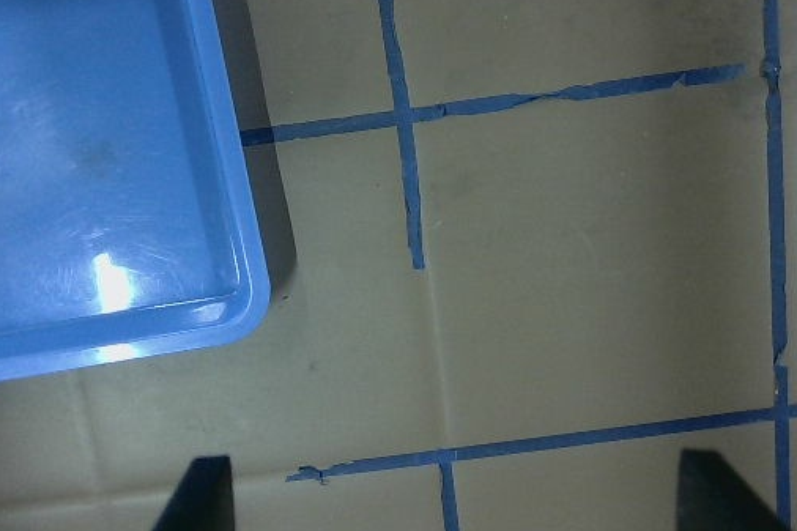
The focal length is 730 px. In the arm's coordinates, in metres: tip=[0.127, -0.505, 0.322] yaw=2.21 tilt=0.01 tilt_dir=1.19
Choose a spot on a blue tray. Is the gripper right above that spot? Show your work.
Blue tray: pixel (73, 224)
Spot straight below the gripper: (412, 232)
Error right in the image ≈ -0.222 m
Error up in the image ≈ 0.011 m
Image right, in the arm's axes = (cos(yaw), sin(yaw)) = (cos(2.21), sin(2.21)) = (-0.597, 0.803)
Image up, in the arm's axes = (-sin(yaw), cos(yaw)) = (-0.803, -0.597)
Move = error right · image right + error up · image up = -0.222 · (-0.597, 0.803) + 0.011 · (-0.803, -0.597) = (0.124, -0.185) m
Target = tip + move = (0.127, -0.505) + (0.124, -0.185) = (0.251, -0.690) m
Length of the move = √(0.124² + (-0.185)²) = 0.223 m
Lined up (within 0.02 m)? 0.223 ≥ 0.02, so no
